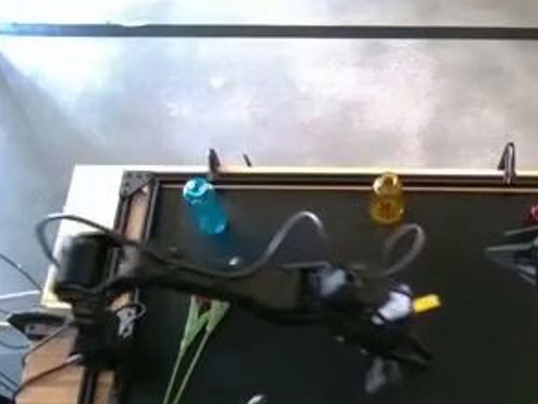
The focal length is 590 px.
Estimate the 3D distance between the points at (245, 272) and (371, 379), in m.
0.223
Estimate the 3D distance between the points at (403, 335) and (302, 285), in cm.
18.4
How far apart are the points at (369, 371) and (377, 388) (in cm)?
3.1
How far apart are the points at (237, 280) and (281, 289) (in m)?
0.058
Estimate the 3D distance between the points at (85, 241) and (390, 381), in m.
0.418
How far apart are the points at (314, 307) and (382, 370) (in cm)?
12.6
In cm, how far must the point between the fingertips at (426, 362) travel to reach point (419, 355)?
1.6
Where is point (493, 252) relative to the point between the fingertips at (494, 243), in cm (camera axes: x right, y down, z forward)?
-0.9, 1.2, -2.9
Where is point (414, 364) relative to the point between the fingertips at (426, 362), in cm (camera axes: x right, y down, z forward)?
-2.2, -0.2, -2.7
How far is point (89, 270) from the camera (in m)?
0.692
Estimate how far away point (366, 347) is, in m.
0.832
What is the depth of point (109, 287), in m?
0.680
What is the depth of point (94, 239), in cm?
72.0
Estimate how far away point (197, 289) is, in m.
0.717
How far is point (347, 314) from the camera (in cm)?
76.9
